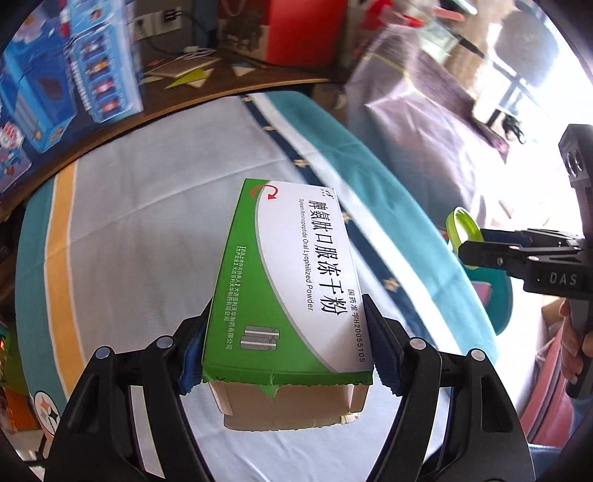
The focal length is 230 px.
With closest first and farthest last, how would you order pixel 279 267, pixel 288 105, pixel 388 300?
pixel 279 267, pixel 388 300, pixel 288 105

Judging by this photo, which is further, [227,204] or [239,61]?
[239,61]

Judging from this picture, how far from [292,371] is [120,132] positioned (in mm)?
404

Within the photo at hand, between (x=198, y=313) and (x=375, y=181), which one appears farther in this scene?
(x=375, y=181)

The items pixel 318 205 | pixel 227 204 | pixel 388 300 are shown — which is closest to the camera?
pixel 318 205

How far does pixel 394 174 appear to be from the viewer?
0.44 m

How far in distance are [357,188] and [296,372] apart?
0.783ft

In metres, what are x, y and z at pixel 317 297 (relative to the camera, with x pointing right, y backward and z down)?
(0.013, -0.104, 0.027)

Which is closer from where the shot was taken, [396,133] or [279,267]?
[279,267]

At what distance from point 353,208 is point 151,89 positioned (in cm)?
45.2

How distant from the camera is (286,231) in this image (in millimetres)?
133

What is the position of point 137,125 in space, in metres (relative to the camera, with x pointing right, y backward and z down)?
(-0.249, -0.276, -0.190)

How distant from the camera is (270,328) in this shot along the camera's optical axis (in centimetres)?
9.1

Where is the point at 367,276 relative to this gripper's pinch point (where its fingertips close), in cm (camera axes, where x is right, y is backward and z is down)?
(7.7, -8.3, 0.0)

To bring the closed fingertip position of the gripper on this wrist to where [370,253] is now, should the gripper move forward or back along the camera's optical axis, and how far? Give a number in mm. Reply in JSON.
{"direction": "forward", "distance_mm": 96}

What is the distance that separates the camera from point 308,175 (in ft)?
0.88

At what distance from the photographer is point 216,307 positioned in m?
0.09

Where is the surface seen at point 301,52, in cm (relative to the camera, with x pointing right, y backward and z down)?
(2.6, -38.0, -42.5)

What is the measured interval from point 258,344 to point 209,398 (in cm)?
11.7

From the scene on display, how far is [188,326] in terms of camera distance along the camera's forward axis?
8.4 cm

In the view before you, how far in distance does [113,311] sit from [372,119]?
548mm

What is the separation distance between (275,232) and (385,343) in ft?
0.28

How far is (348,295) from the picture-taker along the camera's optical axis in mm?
107

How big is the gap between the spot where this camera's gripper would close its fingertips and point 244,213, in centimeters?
6.0

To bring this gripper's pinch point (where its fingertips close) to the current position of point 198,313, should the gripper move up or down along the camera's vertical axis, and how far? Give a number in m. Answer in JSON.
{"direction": "down", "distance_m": 0.027}

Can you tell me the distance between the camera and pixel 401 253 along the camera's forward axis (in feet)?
0.76

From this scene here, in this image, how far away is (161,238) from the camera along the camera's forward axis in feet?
0.68
